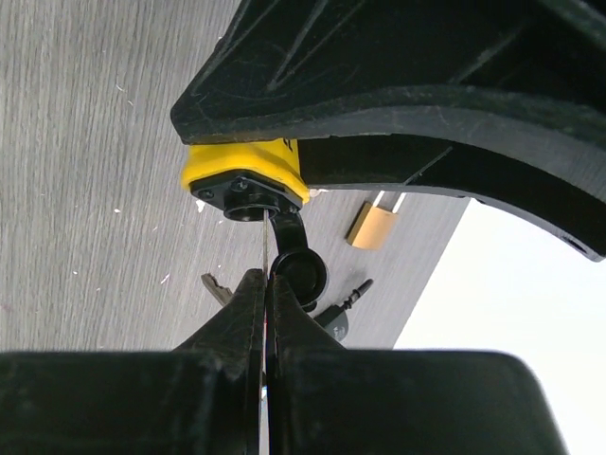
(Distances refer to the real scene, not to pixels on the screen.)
**Question:** Compute the norm of the vector from the spot at 9,108 to the spot at 316,81. Use a full sentence.
**Answer:** Measured in 3D, the distance from the spot at 9,108 to the spot at 316,81 is 6.9 inches.

**Question:** Compute the norm of the vector from the spot at 602,379 to the spot at 296,273. Use a full sentence.
**Answer:** Measured in 3D, the distance from the spot at 602,379 to the spot at 296,273 is 24.7 inches.

**Question:** Compute the norm of the vector from the spot at 97,335 to the spot at 395,252. Use a full sentence.
**Answer:** Measured in 3D, the distance from the spot at 97,335 to the spot at 395,252 is 15.9 inches.

**Question:** In this picture, how far from the camera is the spot at 395,252? Use a full sentence.
**Answer:** The distance from the camera to the spot at 395,252 is 22.9 inches.

**Question:** So how far away from us is the spot at 296,273 in this picture? Tell me briefly.
**Answer:** The spot at 296,273 is at a depth of 6.1 inches.

